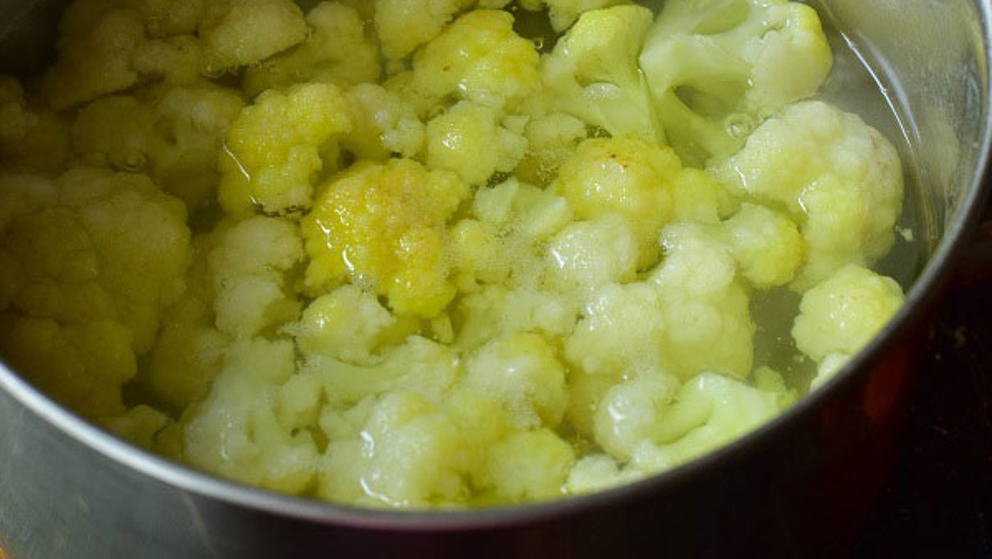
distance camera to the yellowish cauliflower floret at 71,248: 38.8 cm
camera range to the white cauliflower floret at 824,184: 41.0 cm
